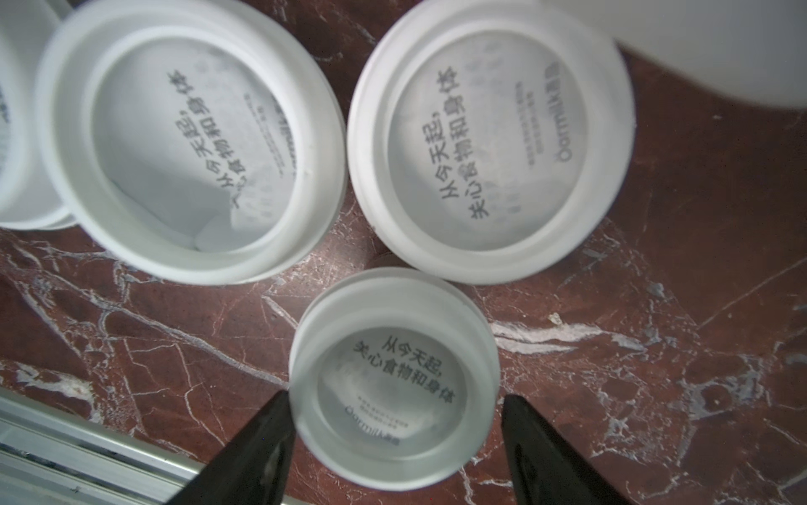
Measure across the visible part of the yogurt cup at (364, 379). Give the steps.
Real size ~ 6.8 cm
Opposite edges: (289, 379), (499, 379)
Size in the image = 499 - 289 = 210 px
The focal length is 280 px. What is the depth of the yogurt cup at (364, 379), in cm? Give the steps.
Distance = focal length * real size / size in the image = 280 * 6.8 / 210 = 9.1 cm
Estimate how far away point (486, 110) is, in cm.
7.5
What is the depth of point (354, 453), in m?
0.100
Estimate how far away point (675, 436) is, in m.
0.180
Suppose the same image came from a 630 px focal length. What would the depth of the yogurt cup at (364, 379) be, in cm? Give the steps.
Distance = focal length * real size / size in the image = 630 * 6.8 / 210 = 20.4 cm
